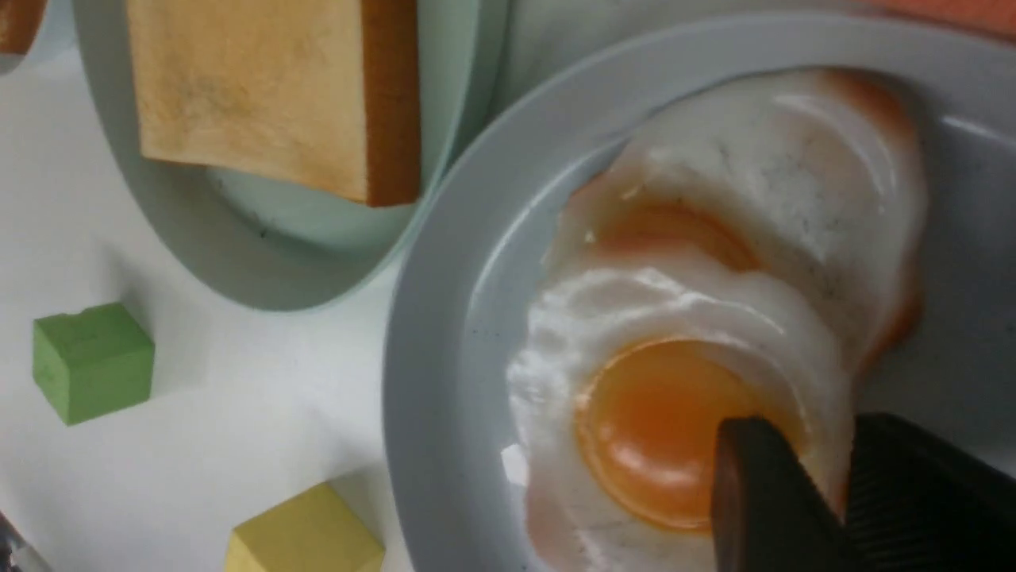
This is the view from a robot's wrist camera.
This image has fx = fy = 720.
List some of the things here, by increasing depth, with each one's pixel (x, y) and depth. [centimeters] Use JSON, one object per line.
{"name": "gray plate", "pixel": [470, 276], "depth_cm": 17.8}
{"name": "toast slice", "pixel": [321, 94], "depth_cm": 18.0}
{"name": "yellow cube", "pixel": [314, 530], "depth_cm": 23.6}
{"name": "light green plate", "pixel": [258, 242], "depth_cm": 23.8}
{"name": "green cube", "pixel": [94, 362], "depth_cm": 29.8}

